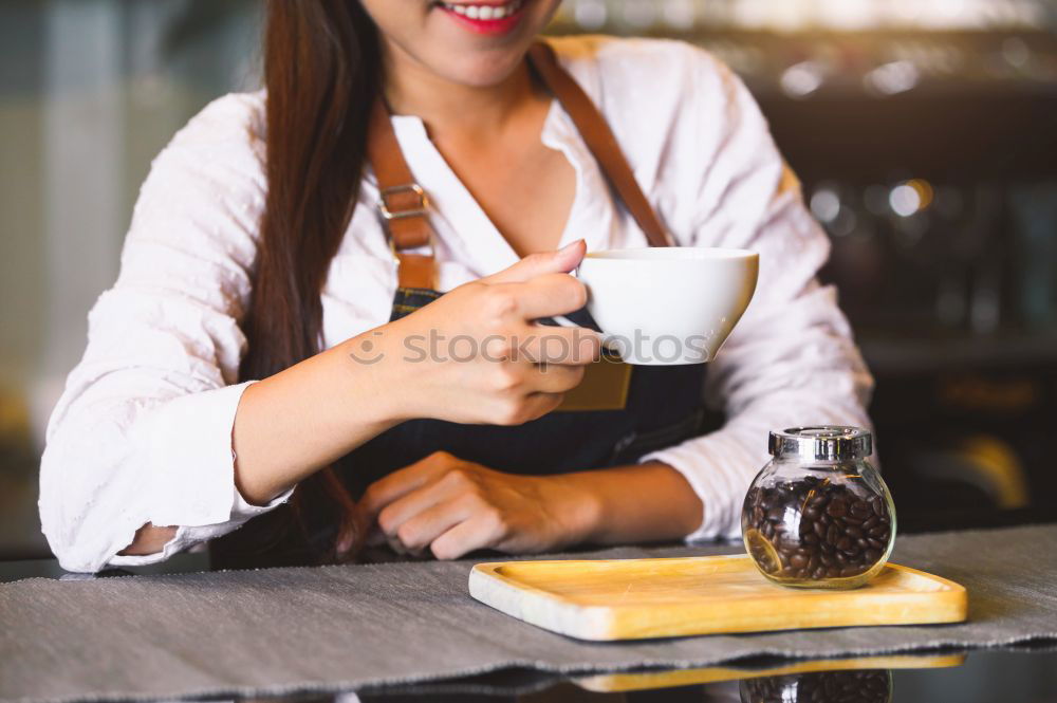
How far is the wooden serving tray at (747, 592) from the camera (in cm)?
135.6
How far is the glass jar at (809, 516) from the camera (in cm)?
138.6
